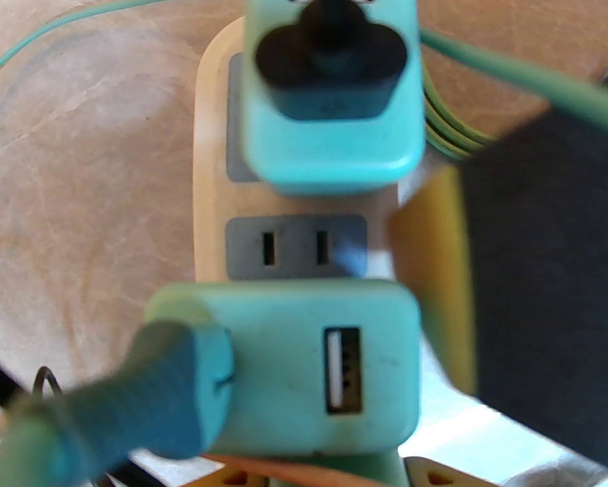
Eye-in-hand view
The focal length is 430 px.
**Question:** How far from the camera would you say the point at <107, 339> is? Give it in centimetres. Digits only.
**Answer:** 13.4

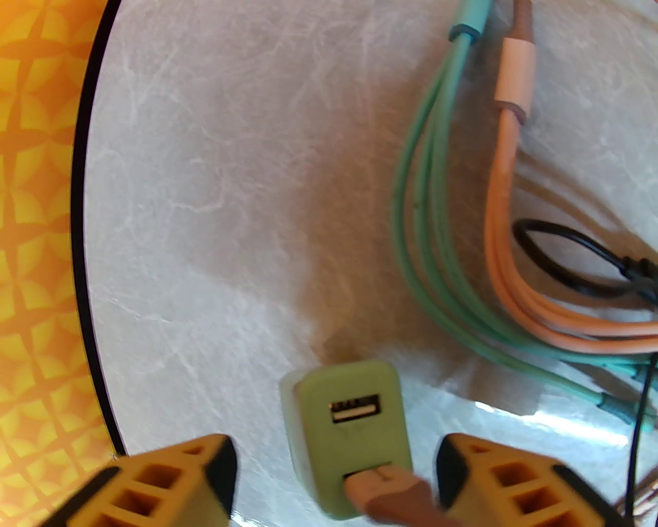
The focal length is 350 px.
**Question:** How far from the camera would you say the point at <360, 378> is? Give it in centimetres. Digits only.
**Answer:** 8.8

